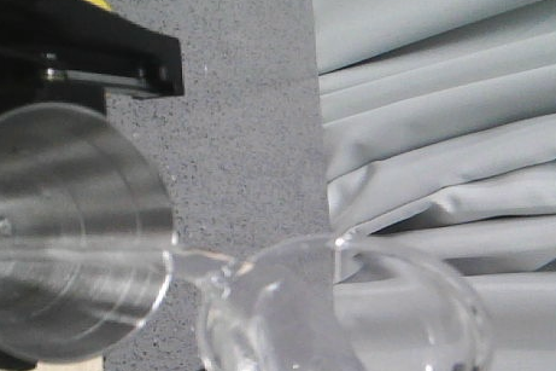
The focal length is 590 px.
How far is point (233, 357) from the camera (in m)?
0.10
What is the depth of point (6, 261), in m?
0.11
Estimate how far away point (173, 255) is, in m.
0.12
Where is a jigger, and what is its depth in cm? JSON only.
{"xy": [51, 178], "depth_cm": 11.4}
